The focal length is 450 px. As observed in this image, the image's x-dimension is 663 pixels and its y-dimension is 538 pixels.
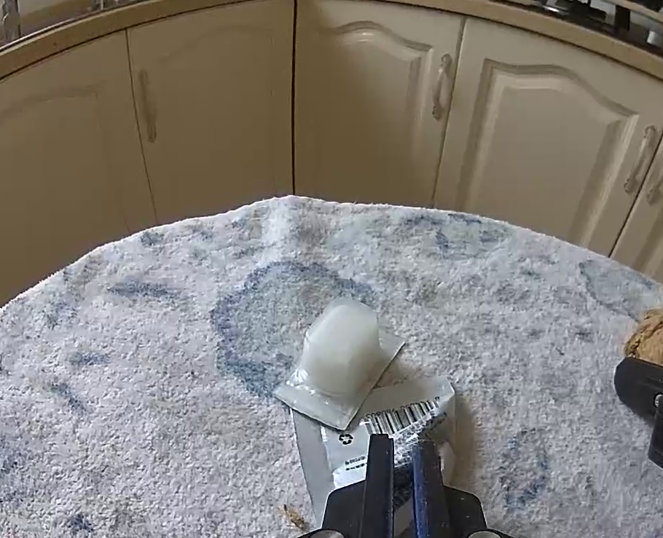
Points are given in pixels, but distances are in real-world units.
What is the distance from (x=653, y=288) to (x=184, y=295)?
22.4 cm

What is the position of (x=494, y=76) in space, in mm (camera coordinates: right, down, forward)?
(280, -361, 740)

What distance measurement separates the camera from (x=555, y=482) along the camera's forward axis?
0.12 m

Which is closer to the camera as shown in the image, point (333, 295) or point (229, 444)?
point (229, 444)

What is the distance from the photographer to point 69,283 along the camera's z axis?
19.3 centimetres

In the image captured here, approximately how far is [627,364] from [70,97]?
2.497ft

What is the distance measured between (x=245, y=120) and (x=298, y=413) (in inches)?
35.45

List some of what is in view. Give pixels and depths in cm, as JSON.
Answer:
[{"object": "white plastic blister cup", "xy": [342, 355], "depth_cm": 13.6}, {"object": "small crumb", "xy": [293, 512], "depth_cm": 11.3}, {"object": "crumpled silver wrapper", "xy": [350, 437], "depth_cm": 13.1}]

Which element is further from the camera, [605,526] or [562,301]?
[562,301]

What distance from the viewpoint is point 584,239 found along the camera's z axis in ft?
2.57

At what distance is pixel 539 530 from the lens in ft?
0.34

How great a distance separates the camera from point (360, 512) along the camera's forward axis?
8.4 cm

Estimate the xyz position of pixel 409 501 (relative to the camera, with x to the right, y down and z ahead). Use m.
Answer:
(0.020, 0.063, 0.111)

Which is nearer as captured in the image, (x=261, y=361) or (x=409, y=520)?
(x=409, y=520)

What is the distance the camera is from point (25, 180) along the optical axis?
58.4 cm

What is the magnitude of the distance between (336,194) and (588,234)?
607 millimetres

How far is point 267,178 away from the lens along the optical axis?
108.3 cm

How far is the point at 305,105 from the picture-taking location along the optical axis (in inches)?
40.91
